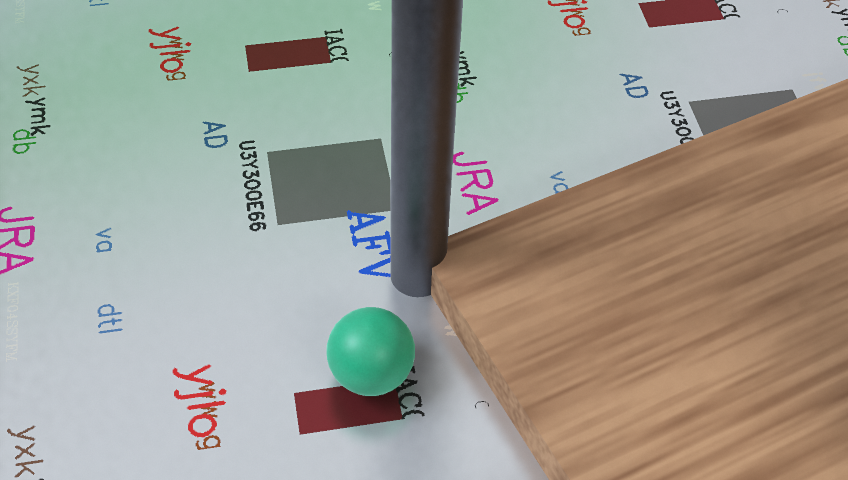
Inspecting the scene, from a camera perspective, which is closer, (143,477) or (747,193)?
(143,477)

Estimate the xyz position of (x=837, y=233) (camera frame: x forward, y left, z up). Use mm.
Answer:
(445, -150, 2)

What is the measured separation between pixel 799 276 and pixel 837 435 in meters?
0.063

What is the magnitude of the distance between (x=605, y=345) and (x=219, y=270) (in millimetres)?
142

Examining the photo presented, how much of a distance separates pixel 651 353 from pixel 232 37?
23.1cm

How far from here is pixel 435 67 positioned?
13.97 inches

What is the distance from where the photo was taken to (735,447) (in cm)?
39.0

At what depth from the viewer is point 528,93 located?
20.04 inches

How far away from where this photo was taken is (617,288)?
428mm

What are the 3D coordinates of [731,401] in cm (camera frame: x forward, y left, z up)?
(40.0, -10.0, -5.3)

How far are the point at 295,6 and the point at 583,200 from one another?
16.9 cm

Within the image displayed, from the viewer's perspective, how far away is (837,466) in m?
0.386

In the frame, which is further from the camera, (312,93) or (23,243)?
(312,93)

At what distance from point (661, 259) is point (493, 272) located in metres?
0.060

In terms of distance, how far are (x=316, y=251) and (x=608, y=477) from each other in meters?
0.140

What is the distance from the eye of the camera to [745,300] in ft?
1.397

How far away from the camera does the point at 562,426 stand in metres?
0.393

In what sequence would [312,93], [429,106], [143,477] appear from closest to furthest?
[429,106]
[143,477]
[312,93]

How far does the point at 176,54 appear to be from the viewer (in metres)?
0.518

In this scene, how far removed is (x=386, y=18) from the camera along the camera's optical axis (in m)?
0.536

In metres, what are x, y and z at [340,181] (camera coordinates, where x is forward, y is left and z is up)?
(0.476, 0.032, 0.023)

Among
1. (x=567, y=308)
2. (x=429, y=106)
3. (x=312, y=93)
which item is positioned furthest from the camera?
(x=312, y=93)
